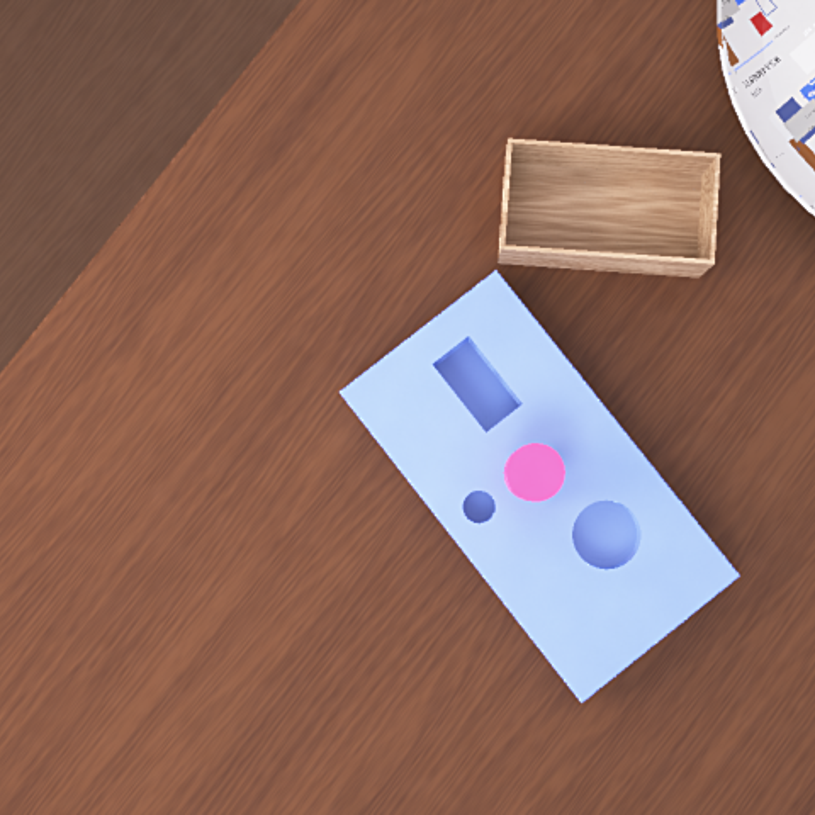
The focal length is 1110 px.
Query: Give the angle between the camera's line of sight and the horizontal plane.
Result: 85 degrees
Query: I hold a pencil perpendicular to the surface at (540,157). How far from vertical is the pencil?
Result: 89 degrees
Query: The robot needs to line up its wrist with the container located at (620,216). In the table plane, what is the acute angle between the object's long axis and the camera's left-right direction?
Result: 4 degrees
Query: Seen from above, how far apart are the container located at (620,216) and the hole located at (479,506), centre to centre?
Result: 6 inches
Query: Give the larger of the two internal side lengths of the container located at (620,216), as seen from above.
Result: 4 inches
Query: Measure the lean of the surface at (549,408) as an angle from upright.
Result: 90 degrees
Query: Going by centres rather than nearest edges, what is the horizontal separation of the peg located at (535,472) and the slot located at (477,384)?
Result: 2 inches
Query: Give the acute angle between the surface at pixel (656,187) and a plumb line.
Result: 90 degrees
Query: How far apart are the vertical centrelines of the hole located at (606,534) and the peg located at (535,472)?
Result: 2 inches
